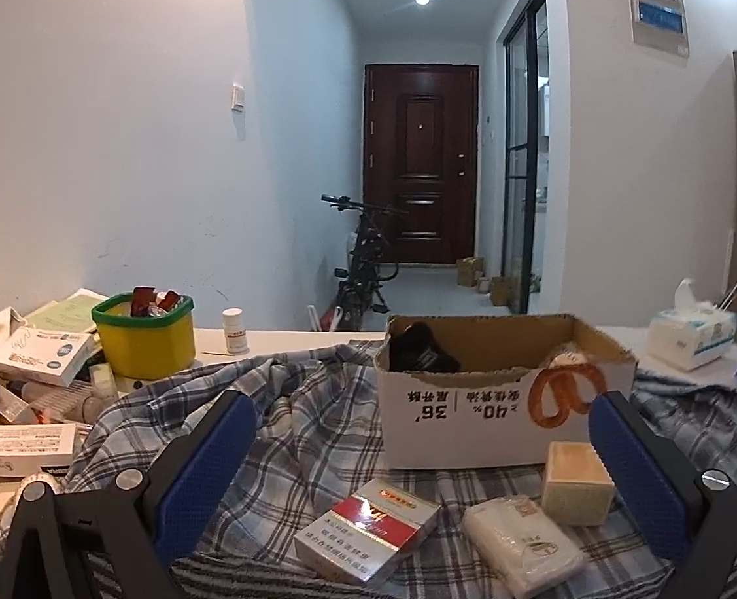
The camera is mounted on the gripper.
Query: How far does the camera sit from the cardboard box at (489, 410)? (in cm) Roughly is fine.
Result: Maybe 29 cm.
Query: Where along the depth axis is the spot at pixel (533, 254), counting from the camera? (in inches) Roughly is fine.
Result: Maybe 99 in.
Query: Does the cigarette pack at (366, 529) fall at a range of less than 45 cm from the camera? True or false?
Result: true
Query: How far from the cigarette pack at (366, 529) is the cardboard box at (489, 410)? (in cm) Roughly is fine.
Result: Roughly 13 cm in a straight line.
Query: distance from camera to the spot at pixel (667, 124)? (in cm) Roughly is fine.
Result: 125 cm.
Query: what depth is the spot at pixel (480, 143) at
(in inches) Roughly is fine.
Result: Around 147 in.
